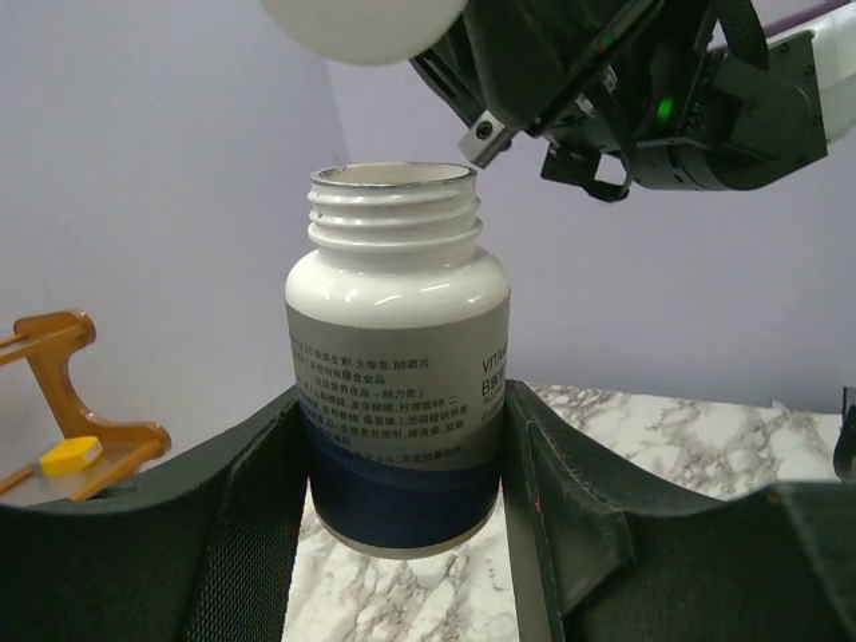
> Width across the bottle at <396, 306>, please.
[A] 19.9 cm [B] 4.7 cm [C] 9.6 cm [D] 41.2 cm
B
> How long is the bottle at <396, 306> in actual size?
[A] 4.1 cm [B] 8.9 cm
B
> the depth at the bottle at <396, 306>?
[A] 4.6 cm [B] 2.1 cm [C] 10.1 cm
C
